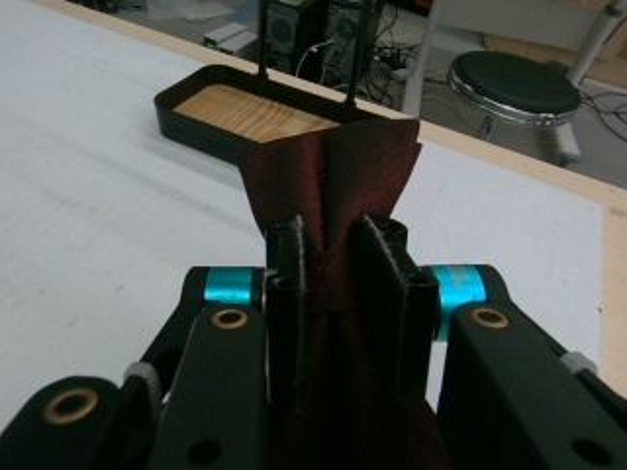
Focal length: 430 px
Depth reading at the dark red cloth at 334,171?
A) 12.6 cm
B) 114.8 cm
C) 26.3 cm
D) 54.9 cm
A) 12.6 cm

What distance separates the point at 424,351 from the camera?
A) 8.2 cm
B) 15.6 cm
A) 8.2 cm

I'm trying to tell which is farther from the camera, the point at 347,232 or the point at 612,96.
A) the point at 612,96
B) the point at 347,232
A) the point at 612,96

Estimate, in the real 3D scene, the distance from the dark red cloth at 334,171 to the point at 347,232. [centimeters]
1.9 cm.

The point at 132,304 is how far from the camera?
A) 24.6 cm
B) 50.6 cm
A) 24.6 cm

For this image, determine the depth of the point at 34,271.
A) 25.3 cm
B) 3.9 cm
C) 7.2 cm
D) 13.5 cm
A) 25.3 cm

